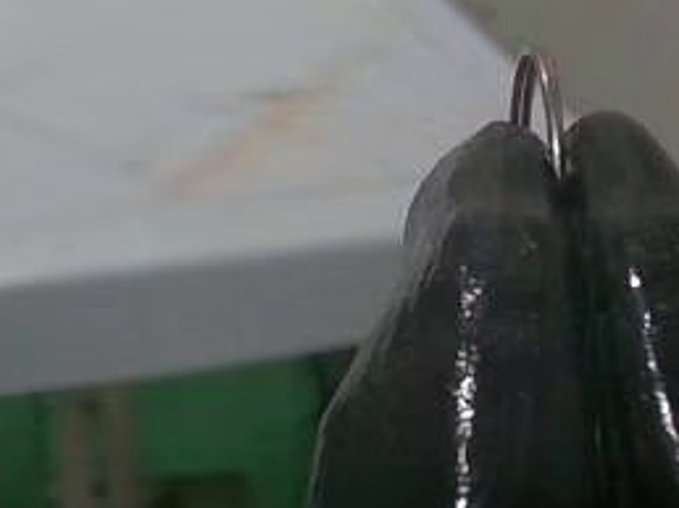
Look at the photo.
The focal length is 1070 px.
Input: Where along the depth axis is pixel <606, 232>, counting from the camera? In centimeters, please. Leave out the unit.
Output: 7.2
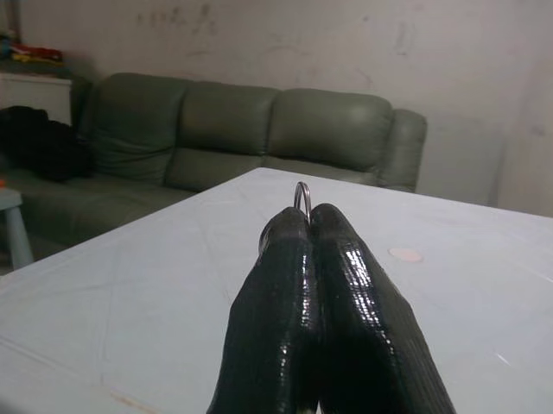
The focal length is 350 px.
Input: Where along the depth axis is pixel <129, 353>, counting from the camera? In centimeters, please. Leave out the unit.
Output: 27.0
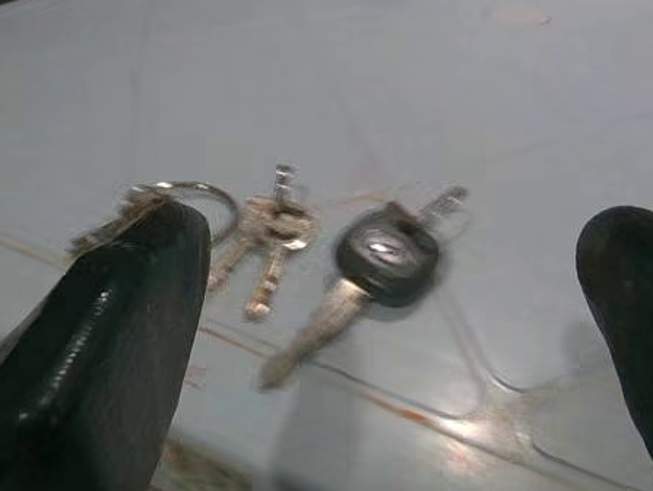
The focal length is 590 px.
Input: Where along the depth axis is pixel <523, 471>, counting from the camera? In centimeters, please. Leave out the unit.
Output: 15.1
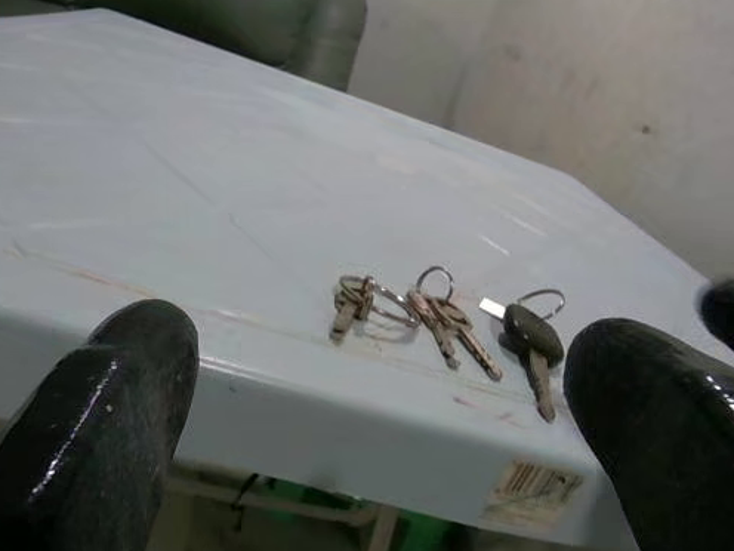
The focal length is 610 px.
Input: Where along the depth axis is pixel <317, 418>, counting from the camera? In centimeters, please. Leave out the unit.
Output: 21.3
